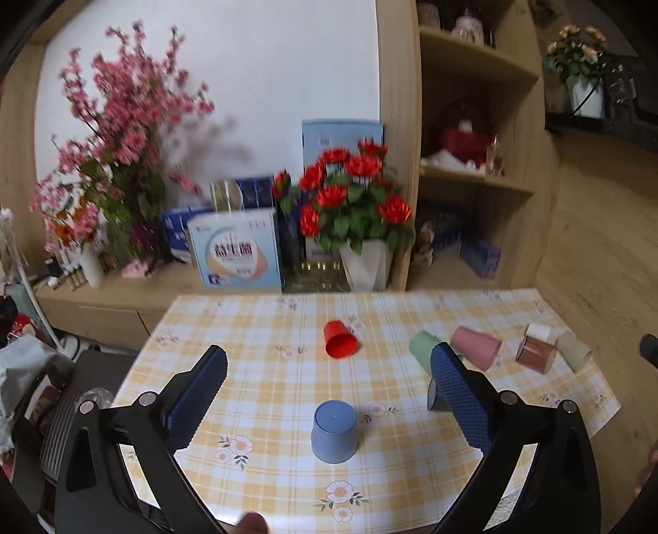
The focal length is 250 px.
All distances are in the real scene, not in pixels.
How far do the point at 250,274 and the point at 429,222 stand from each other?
633 mm

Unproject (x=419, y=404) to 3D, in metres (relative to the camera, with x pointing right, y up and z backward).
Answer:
(0.167, -0.241, -0.395)

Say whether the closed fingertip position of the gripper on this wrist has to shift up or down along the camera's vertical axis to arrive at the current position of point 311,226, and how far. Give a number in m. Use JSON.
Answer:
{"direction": "up", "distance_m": 0.146}

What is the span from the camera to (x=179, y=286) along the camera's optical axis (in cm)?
80.6

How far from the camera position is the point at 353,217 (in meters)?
0.54

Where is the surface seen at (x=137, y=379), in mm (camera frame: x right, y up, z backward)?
(-424, -239, -410)

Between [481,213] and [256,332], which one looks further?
[481,213]

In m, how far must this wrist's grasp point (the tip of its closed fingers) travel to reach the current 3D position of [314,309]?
0.53

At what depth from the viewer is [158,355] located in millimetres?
482

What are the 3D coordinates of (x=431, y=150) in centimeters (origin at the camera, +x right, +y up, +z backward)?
(36.9, 43.4, -76.9)

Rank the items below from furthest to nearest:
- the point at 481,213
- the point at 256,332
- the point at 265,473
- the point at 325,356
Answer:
the point at 481,213 → the point at 256,332 → the point at 325,356 → the point at 265,473

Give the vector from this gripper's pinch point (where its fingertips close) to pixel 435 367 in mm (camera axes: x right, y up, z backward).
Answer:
(51, -10, 25)

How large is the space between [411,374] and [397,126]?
0.63 metres

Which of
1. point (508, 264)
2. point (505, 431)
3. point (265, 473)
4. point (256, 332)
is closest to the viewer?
point (505, 431)

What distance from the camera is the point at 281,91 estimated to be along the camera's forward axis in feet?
2.42

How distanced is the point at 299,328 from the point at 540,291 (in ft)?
2.75

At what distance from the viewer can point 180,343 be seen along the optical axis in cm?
52.8

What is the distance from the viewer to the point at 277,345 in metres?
0.54

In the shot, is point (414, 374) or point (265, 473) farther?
point (414, 374)

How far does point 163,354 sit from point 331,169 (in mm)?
601

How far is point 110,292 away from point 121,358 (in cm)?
28.0

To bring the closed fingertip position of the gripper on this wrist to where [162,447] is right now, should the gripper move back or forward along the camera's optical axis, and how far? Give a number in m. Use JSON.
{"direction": "back", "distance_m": 0.084}

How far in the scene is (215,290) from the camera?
0.79 meters

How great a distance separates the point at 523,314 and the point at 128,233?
1.49 meters

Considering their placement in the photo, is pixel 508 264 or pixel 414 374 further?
pixel 508 264

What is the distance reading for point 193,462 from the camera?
0.923ft

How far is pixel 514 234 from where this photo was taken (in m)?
0.68
